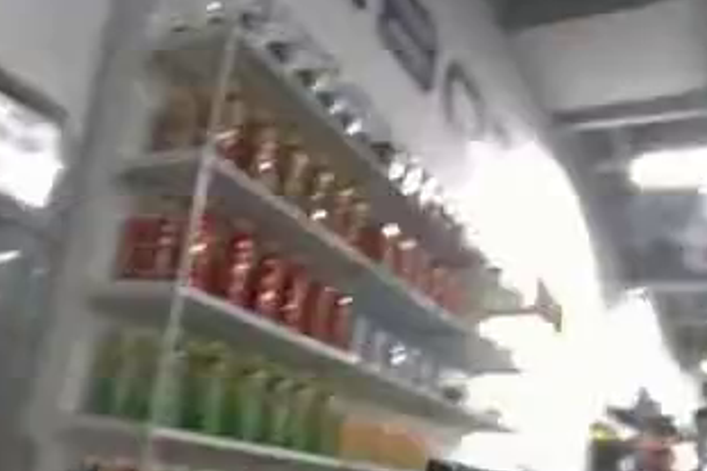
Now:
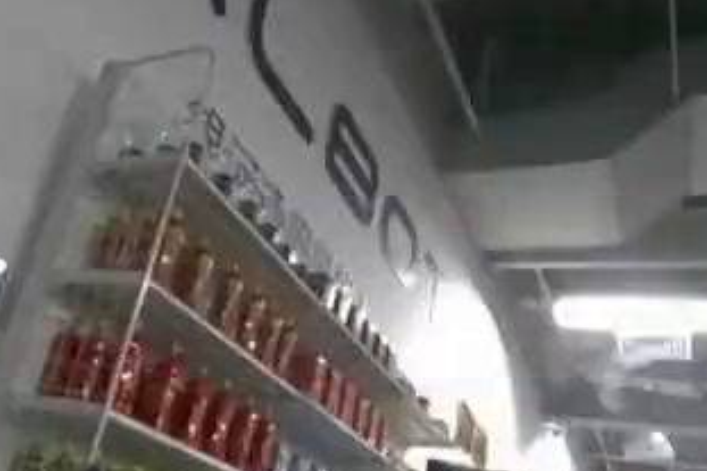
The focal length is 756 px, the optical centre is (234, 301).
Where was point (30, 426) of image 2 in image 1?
[108, 311]
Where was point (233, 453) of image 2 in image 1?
[310, 326]
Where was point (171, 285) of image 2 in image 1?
[234, 161]
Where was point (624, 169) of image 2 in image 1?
out of view
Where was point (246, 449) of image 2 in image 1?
[323, 322]
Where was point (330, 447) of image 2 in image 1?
[406, 318]
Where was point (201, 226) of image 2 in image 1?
[259, 99]
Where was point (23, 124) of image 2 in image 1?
[70, 10]
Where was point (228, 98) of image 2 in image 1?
out of view
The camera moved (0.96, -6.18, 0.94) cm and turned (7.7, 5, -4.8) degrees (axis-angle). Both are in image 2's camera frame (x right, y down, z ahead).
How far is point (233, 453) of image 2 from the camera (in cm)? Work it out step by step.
In image 1: (310, 326)
Lens distortion: small
Without the rotation = (310, 326) rotated by (-7.7, -5, 4.8) degrees = (238, 432)
Shift in y = 432 - 453 = -21 px
Pixels from centre = 432 - 301 = 131 px
Depth = (focal length * move down - pixels from centre * move ahead) / shift = (756 * (-6.18) - 131 * 0.94) / (-21) = (-4672.08 - 123.14) / (-21) = -4795.22 / (-21) = 228.3 cm
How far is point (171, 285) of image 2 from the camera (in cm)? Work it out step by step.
In image 1: (234, 161)
Lens distortion: small
Without the rotation = (234, 161) rotated by (-7.7, -5, 4.8) degrees = (176, 262)
Shift in y = 262 - 285 = -23 px
Pixels from centre = 262 - 301 = -39 px
Depth = (focal length * move down - pixels from centre * move ahead) / shift = (756 * (-6.18) - (-39) * 0.94) / (-23) = (-4672.08 - (-36.66)) / (-23) = -4635.42 / (-23) = 201.5 cm
